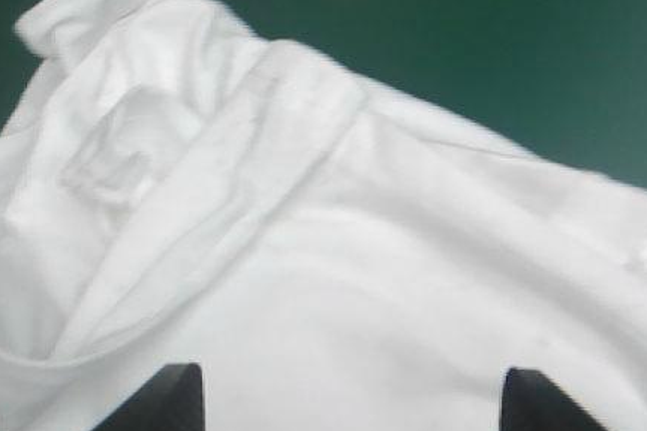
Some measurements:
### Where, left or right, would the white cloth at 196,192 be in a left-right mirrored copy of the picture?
right

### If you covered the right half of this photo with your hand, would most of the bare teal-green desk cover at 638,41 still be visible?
no

